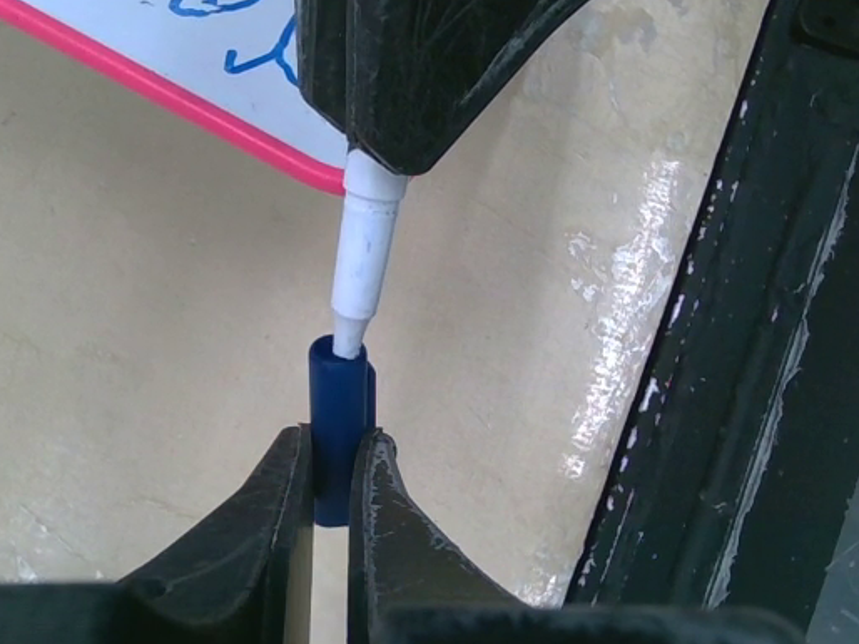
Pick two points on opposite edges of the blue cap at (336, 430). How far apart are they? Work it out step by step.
Real size ~ 1.2 cm
Edge pixels: (311, 431), (373, 429)
Size in the image = sqrt((373 - 311)**2 + (431 - 429)**2) = 62 px
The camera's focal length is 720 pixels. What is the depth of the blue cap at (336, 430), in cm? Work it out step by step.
Distance = focal length * real size / size in the image = 720 * 1.2 / 62 = 13.9 cm
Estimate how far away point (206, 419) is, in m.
0.363
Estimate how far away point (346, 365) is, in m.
0.130
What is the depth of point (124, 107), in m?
0.378
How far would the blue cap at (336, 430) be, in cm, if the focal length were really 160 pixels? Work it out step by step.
Distance = focal length * real size / size in the image = 160 * 1.2 / 62 = 3.1 cm
